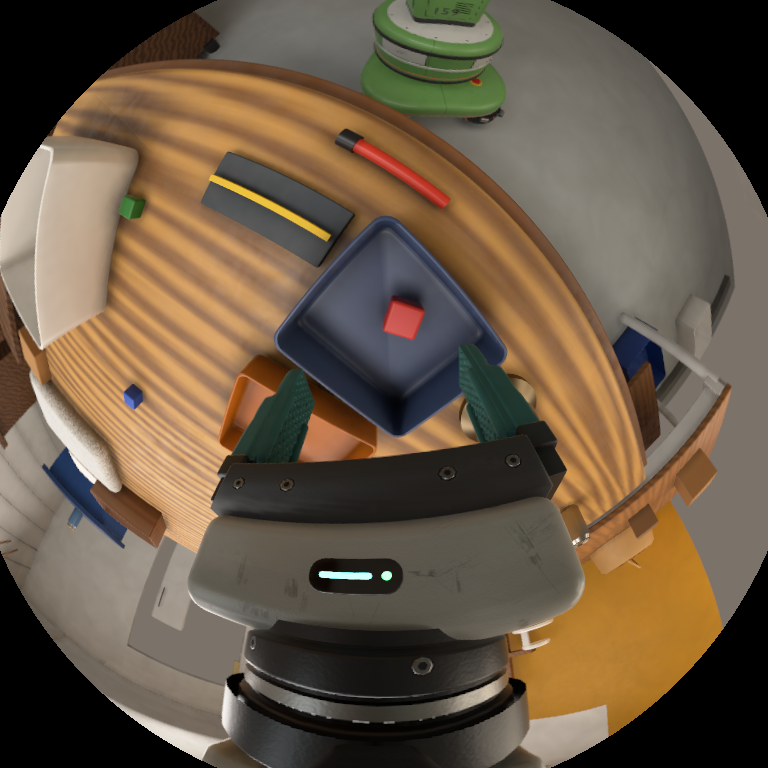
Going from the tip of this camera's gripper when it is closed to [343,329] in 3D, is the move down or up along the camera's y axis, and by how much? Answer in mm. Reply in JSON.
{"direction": "up", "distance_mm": 58}

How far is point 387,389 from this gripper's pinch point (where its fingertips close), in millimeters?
175

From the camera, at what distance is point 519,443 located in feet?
0.202

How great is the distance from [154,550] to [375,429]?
13.985 ft

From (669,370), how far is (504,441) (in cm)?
292.7

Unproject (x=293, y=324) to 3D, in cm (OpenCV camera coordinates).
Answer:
(-10.1, -6.6, 26.4)

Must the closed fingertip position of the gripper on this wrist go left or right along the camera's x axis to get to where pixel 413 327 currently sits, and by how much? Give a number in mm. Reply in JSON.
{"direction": "right", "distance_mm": 31}

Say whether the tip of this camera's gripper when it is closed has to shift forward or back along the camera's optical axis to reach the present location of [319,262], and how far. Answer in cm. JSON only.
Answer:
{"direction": "forward", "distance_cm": 8.3}

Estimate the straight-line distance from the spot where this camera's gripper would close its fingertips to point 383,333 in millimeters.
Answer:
143

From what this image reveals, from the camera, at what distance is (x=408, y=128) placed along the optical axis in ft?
0.632

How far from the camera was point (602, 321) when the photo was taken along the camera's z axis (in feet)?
3.640

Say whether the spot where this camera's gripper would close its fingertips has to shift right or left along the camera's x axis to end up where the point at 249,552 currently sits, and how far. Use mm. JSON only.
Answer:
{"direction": "left", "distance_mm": 30}

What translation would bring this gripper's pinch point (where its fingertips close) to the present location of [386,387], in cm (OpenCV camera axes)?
(0.4, 0.9, 17.2)

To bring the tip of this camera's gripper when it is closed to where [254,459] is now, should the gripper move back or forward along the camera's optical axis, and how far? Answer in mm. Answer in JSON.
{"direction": "back", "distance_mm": 66}

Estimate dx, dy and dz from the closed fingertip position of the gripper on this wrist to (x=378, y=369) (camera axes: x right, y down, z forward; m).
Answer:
(-0.006, -0.013, 0.158)

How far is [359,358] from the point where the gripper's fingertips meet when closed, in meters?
0.155

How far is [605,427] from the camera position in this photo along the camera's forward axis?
0.387 meters

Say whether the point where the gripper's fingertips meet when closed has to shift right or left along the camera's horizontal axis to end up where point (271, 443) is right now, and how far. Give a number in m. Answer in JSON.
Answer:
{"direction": "left", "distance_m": 0.046}

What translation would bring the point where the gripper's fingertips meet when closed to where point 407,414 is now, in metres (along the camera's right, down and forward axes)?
(0.030, 0.042, 0.151)

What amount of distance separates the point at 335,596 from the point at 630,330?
1.984 meters
